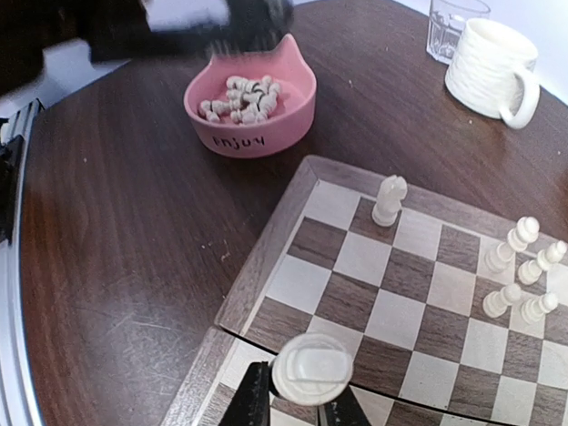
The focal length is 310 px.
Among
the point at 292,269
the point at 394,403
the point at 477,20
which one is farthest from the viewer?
the point at 477,20

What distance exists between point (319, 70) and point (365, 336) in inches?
12.06

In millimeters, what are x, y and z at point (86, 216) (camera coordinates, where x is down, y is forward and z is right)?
(3, 254, -189)

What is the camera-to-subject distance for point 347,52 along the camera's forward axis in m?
0.371

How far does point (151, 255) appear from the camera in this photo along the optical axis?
0.744 ft

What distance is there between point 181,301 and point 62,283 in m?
0.121

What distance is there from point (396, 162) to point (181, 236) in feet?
0.630

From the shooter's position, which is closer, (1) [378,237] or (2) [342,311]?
(2) [342,311]

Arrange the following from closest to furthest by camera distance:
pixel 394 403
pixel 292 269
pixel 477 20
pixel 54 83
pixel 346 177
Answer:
pixel 394 403 < pixel 292 269 < pixel 346 177 < pixel 477 20 < pixel 54 83

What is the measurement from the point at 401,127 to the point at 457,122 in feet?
0.227

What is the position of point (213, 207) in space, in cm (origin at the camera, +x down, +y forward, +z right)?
(-0.5, 24.7, -5.7)

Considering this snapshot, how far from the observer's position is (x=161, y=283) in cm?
21.3

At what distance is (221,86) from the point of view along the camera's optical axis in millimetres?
313

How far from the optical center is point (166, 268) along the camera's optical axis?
220 mm

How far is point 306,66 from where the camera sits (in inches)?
11.13

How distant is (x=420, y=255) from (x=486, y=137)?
18.6cm

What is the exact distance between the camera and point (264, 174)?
262 millimetres

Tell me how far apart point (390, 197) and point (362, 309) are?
2.63 inches

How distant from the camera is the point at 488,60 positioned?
240 millimetres

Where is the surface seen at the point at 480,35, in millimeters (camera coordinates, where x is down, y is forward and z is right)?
(-211, 273, 233)

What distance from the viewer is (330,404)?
6.8cm

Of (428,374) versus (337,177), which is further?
(337,177)

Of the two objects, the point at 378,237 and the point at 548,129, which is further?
the point at 548,129
